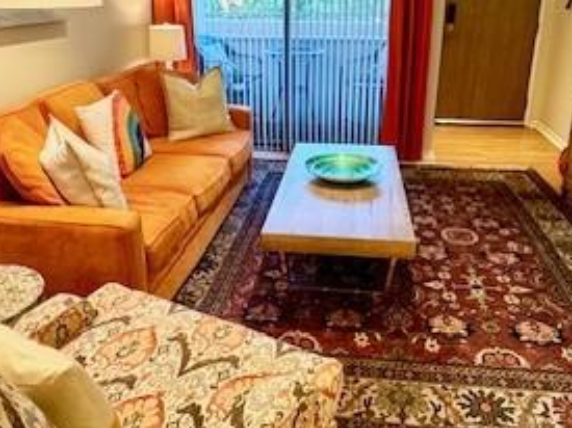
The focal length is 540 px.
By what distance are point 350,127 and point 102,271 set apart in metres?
2.94

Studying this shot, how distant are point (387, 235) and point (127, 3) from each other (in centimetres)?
275

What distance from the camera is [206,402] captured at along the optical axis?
1.27m

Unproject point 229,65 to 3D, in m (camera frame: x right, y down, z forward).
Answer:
(-0.46, -1.25, 4.37)

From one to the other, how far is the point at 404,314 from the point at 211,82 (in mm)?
1978

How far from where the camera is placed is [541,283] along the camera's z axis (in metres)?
2.59

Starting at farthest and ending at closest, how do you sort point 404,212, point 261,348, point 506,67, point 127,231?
1. point 506,67
2. point 404,212
3. point 127,231
4. point 261,348

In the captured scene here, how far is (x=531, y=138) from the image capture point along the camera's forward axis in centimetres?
498

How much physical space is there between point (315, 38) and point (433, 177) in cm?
143

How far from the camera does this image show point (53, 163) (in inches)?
80.5

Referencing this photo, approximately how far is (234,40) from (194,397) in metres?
3.51

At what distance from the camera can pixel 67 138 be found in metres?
2.10

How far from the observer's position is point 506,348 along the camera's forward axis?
217 cm

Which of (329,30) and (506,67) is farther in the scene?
(506,67)

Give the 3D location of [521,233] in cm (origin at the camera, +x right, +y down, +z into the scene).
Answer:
(133, 10, 307)

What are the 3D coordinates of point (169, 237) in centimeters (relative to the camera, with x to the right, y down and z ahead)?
(-47, 9, 220)

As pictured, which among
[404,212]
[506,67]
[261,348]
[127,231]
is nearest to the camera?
[261,348]

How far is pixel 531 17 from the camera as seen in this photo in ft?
16.2

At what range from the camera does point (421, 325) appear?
90.6 inches

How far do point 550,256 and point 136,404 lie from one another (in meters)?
2.30

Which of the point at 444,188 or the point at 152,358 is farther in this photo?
the point at 444,188

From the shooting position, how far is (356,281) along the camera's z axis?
2.61 m
